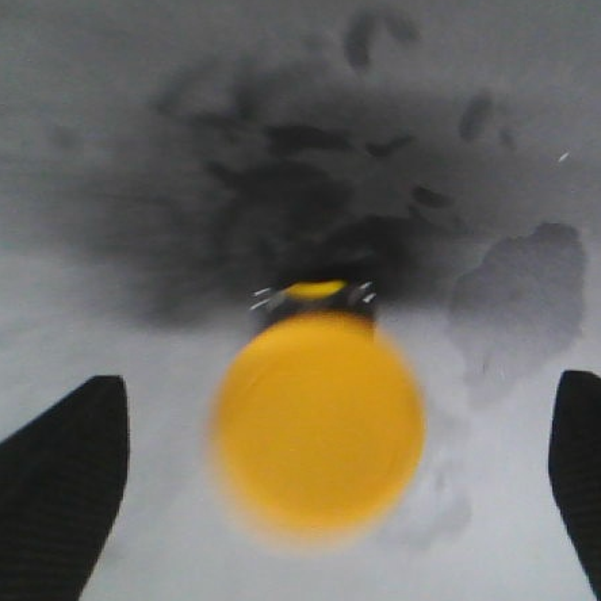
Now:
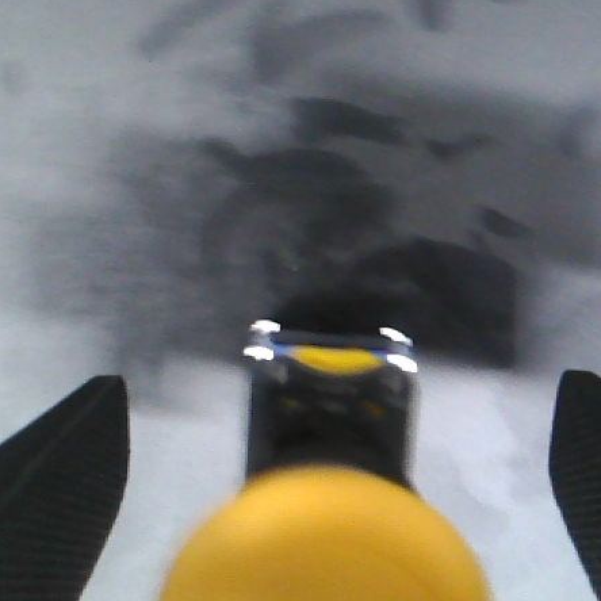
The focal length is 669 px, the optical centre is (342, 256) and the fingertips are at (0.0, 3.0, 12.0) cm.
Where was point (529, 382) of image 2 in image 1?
[469, 313]
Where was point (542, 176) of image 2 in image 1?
[452, 159]
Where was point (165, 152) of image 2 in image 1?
[180, 178]
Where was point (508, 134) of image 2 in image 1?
[423, 133]
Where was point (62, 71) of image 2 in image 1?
[100, 130]
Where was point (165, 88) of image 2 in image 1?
[175, 133]
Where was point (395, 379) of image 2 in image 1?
[360, 293]
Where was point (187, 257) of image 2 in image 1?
[203, 253]
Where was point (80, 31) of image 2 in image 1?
[109, 101]
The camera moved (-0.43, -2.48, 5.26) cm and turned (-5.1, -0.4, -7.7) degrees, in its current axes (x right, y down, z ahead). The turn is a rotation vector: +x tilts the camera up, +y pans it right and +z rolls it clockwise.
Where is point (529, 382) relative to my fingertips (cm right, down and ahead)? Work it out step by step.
Same point in image 1: (469, 313)
Lens distortion: small
Without the rotation = (469, 313) rotated by (5.1, 0.4, 7.7) degrees = (468, 270)
Parallax in y = 270 - 382 = -112 px
Pixels from centre = 270 - 256 = 14 px
Depth = (focal length * move down - pixels from centre * move ahead) / parallax = (669 * (-2.48) - 14 * 5.26) / (-112) = (-1659.12 - 73.64) / (-112) = -1732.76 / (-112) = 15.5 cm
Right of the camera = (x - centre x) * depth / focal length = (529 - 342) * 15.5 / 669 = 4.3 cm
Down from the camera = (y - centre y) * depth / focal length = (382 - 256) * 15.5 / 669 = 2.9 cm
From the fingertips = (right, down, depth) - fingertips = (4.3, 2.9, 15.5) - (0.0, 3.0, 12.0) = (4.3, -0.1, 3.5) cm
Between the fingers? no
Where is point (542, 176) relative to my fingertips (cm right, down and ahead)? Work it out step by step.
Same point in image 1: (452, 159)
Lens distortion: small
Without the rotation = (452, 159) rotated by (5.1, 0.4, 7.7) degrees = (475, 114)
Parallax in x = 475 - 542 = -67 px
Pixels from centre = 475 - 342 = 133 px
Depth = (focal length * move right - pixels from centre * move ahead) / parallax = (669 * (-0.43) - 133 * 5.26) / (-67) = (-287.67 - 699.58) / (-67) = -987.25 / (-67) = 14.7 cm
Right of the camera = (x - centre x) * depth / focal length = (542 - 342) * 14.7 / 669 = 4.4 cm
Down from the camera = (y - centre y) * depth / focal length = (176 - 256) * 14.7 / 669 = -1.8 cm
From the fingertips = (right, down, depth) - fingertips = (4.4, -1.8, 14.7) - (0.0, 3.0, 12.0) = (4.4, -4.8, 2.7) cm
Between the fingers? no
